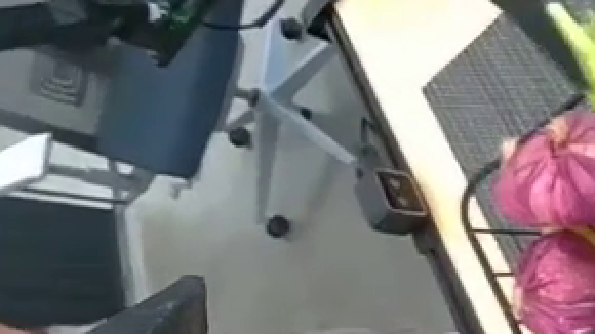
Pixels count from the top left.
Query: Tell me the distance from the viewpoint to the surface at x=294, y=234.
Result: about 1.9 m
Query: From the surface at x=91, y=146, how far is the surface at x=294, y=234?
Result: about 0.6 m
Query: Estimate the depth separation of the surface at x=91, y=146 relative to the surface at x=124, y=17.
Result: about 0.9 m
Query: the depth at the surface at x=173, y=162?
Result: about 1.5 m
Query: What's the range from the camera to the surface at x=208, y=265?
Result: about 2.2 m
Query: At what distance from the camera does the surface at x=585, y=330 appear?
Result: about 0.3 m
